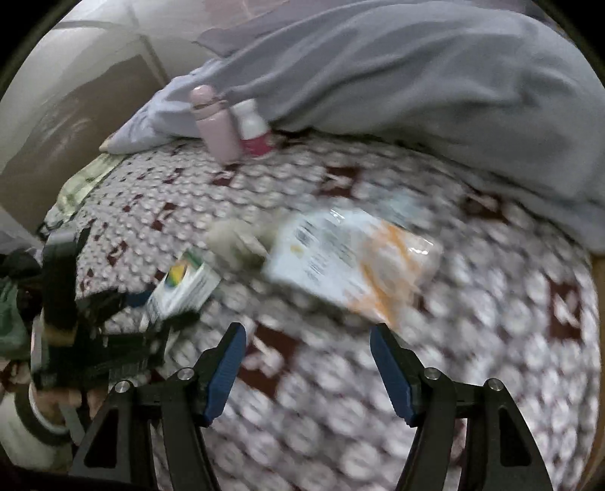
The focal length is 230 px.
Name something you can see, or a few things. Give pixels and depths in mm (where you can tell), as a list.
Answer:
- wrapper (352,261)
- box (182,287): 197 mm
- tissue wad (235,242): 219 mm
- pink bottle (216,121): 329 mm

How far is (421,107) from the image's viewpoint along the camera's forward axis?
0.160 metres

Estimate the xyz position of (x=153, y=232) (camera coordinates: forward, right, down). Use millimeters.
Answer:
(347, -267, -64)

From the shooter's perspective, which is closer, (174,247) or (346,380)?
(346,380)

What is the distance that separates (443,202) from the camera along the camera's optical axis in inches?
7.99

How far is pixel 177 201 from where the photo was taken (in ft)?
1.211

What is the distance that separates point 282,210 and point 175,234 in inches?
7.00

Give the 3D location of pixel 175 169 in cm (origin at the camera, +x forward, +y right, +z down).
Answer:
(46.4, -31.0, -23.8)

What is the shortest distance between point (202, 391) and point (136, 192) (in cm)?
62.6

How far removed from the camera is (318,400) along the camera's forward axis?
0.521ft

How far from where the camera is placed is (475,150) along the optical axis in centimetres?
16.7

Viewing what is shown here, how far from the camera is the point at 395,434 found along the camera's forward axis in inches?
4.88

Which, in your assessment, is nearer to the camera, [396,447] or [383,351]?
[383,351]

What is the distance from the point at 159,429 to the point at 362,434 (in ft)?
0.658

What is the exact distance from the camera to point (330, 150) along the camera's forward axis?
31.1 cm

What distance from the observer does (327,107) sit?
0.248m

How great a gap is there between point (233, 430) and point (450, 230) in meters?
0.262

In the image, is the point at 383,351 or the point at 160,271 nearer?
the point at 383,351
